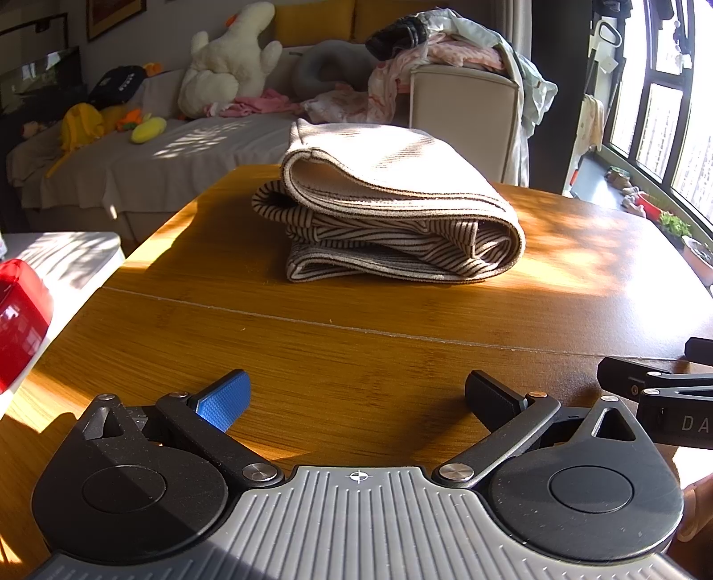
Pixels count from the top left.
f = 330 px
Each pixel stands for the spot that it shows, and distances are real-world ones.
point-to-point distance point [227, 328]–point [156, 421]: 10.0 cm.
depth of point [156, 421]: 8.4 cm.
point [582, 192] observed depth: 187.0 cm.
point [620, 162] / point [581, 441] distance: 356.0 cm.
